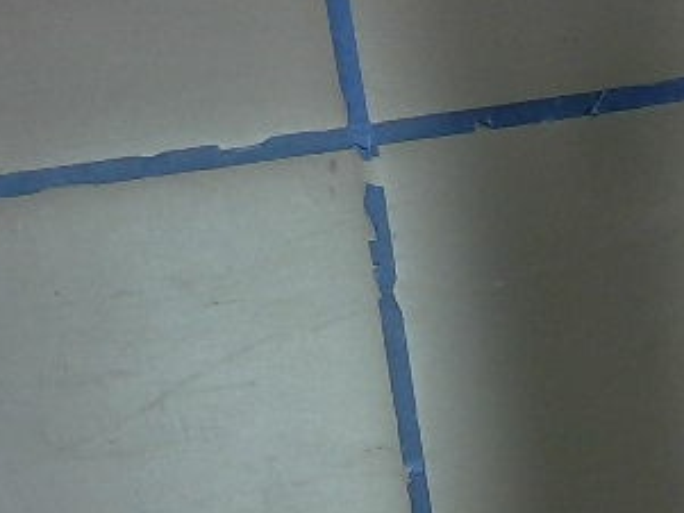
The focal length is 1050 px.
Query: In this picture, how far from the camera is the point at (385, 287), in inches? Return JSON.
Result: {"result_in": 18.8}
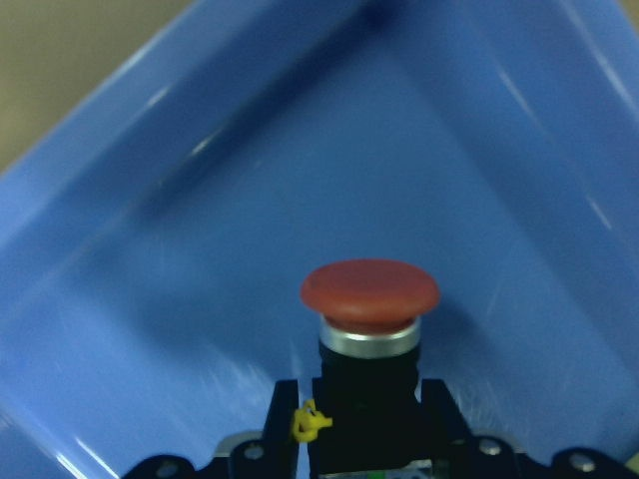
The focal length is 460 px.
Query: In this picture, how far from the camera is the point at (417, 158), in inches? Return JSON.
Result: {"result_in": 6.5}
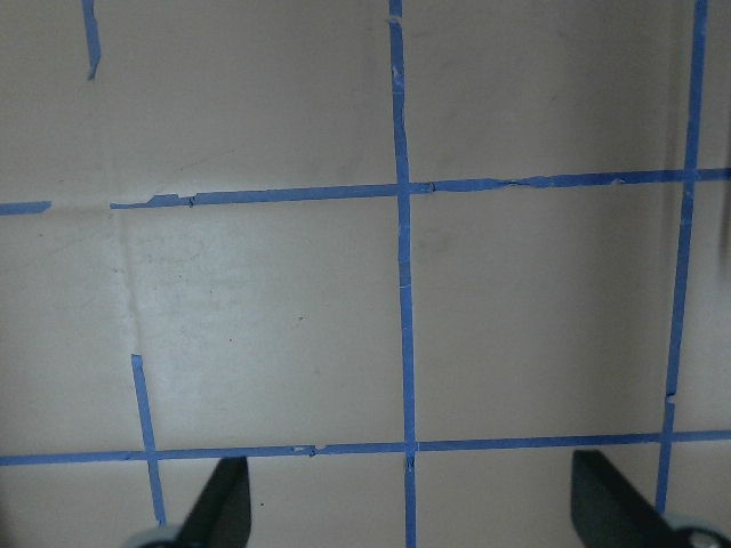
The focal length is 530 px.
Query: In this picture, how far from the camera is the point at (259, 418), in inches? Return JSON.
Result: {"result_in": 19.6}
